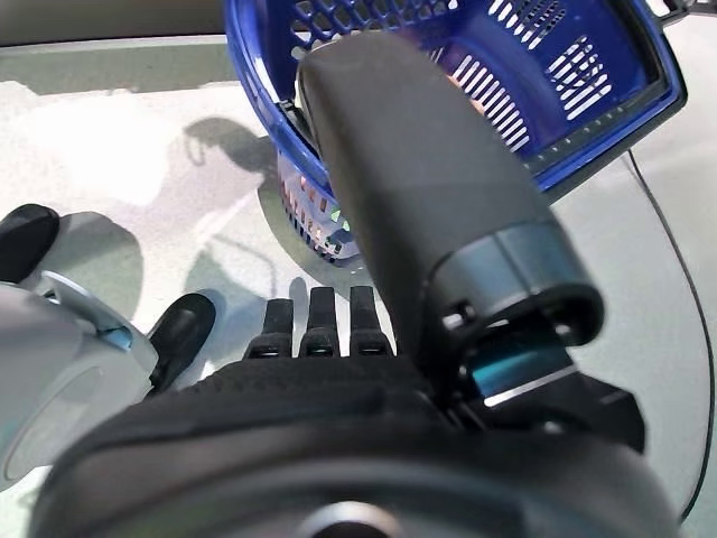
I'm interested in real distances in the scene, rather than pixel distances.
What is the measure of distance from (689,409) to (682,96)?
641 mm

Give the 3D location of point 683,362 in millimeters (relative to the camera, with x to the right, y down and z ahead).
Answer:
(670, 203, 693)

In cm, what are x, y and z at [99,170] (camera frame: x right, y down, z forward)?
(-38.2, -13.8, 49.9)

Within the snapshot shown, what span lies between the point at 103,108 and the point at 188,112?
0.122m

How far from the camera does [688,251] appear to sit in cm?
77.9

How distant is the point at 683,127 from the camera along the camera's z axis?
87.4cm

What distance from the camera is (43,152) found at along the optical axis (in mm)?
483

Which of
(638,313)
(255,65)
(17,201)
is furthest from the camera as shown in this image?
(638,313)

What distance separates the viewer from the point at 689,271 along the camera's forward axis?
764mm

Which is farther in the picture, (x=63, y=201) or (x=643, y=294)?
(x=643, y=294)

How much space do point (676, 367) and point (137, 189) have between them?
1043 millimetres

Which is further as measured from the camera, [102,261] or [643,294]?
[643,294]

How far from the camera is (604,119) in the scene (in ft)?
1.087

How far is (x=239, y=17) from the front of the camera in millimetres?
261

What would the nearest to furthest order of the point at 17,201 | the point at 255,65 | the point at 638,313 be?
the point at 255,65 → the point at 17,201 → the point at 638,313

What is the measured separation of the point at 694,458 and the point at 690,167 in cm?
68.2

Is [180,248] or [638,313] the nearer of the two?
[180,248]

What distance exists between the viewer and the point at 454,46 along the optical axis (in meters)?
0.530

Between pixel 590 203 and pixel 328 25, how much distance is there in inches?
26.39

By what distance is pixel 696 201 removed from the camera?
828 mm

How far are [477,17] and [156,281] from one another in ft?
1.964

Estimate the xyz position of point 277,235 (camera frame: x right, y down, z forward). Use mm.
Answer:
(-130, -46, 551)

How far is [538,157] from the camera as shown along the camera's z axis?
0.298m
